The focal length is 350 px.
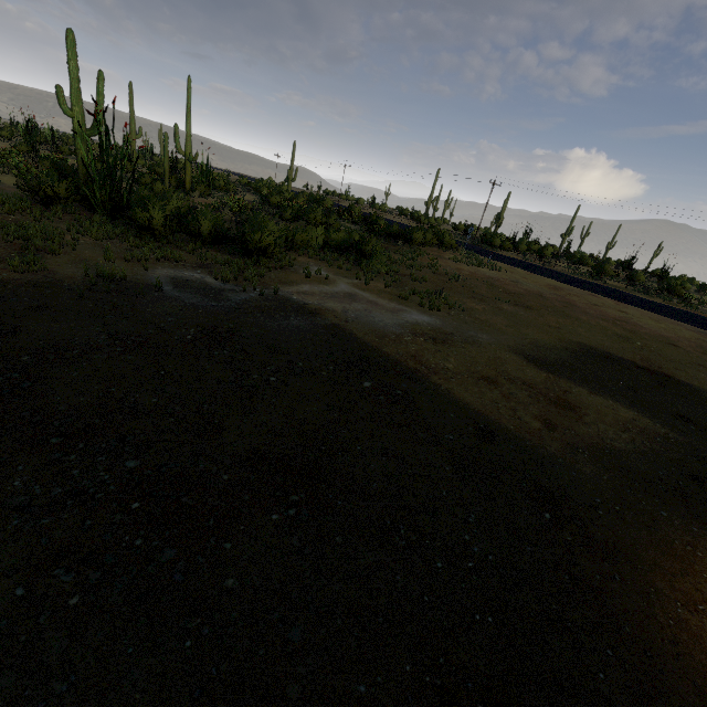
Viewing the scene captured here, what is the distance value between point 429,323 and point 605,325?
456 inches

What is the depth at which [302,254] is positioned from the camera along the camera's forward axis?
19578 millimetres

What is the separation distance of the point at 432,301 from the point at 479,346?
11.8 ft

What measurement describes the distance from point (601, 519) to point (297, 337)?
7200mm

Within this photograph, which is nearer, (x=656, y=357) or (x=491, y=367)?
(x=491, y=367)

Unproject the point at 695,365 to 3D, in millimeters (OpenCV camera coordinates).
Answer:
(14107, 479, 14586)

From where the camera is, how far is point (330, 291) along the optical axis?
47.5 feet

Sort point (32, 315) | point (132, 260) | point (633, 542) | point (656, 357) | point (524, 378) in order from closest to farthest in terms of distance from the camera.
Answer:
point (633, 542) → point (32, 315) → point (524, 378) → point (132, 260) → point (656, 357)

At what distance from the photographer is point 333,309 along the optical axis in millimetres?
12211

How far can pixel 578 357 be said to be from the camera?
41.6ft

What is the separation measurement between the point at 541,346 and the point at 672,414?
418cm

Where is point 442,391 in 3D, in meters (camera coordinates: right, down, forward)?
(2.05, 0.88, 8.16)

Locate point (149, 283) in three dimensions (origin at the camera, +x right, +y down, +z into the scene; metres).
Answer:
(-6.35, -2.19, 11.02)

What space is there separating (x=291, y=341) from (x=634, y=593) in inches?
299

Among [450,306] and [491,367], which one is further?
[450,306]

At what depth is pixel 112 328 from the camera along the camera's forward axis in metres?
7.69

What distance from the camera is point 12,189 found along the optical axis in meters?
20.5

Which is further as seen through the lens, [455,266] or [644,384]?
[455,266]

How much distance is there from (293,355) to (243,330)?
1702mm

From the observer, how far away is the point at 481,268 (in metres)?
27.5

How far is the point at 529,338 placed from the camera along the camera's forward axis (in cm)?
1355

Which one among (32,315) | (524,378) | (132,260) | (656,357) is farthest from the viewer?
(656,357)

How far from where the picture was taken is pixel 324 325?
10594 millimetres
